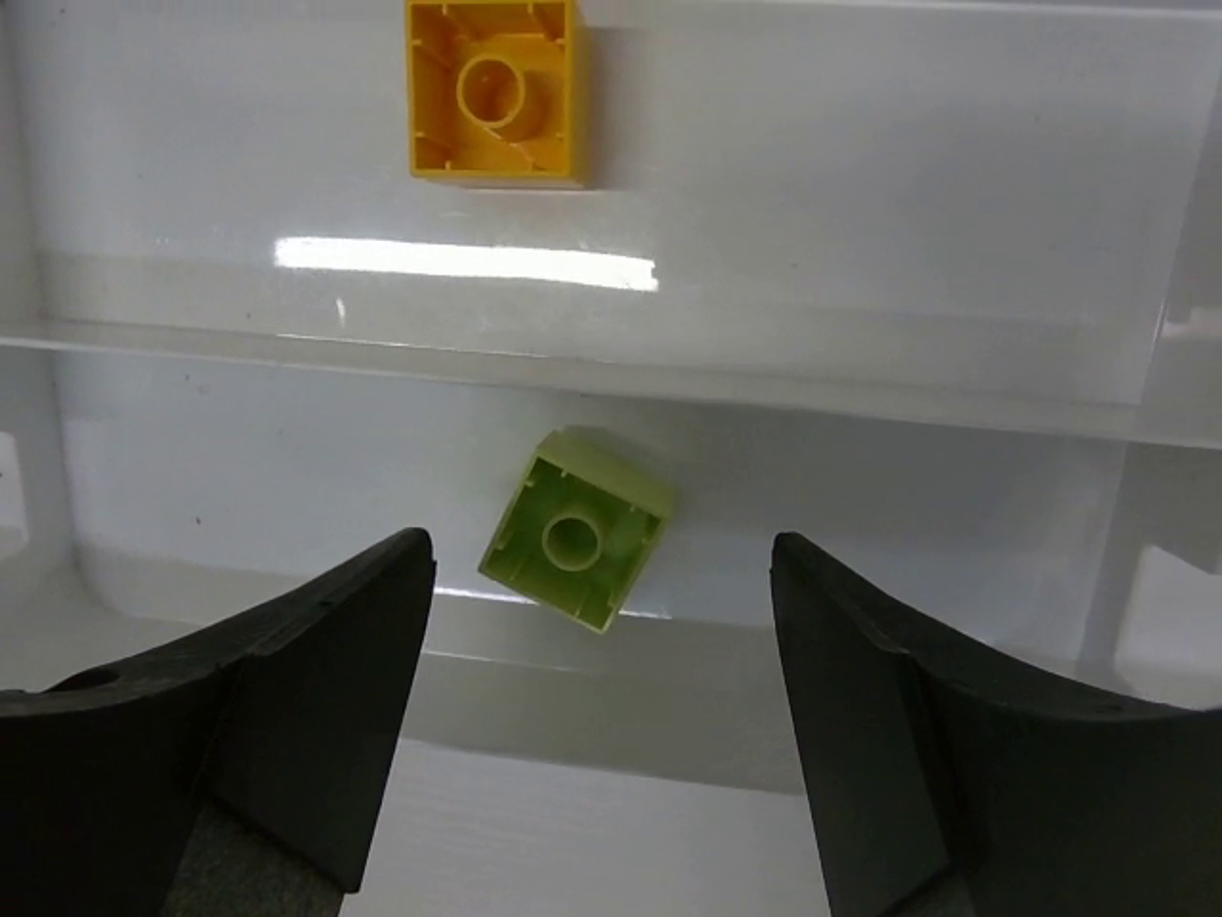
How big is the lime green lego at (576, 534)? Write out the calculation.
Real span ≈ 3.7 cm
Edges: (543, 602), (617, 455)
Span in the image = √((617 − 543)² + (602 − 455)²) = 165 px
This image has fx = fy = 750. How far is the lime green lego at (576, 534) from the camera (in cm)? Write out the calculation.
Distance = focal length × real span / span in the image = 750 × 3.7 / 165 = 16.8 cm
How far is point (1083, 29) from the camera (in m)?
0.14
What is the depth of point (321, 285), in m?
0.17
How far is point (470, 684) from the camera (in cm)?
19.5
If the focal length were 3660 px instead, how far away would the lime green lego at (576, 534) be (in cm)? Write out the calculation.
Distance = focal length × real span / span in the image = 3660 × 3.7 / 165 = 82.1 cm
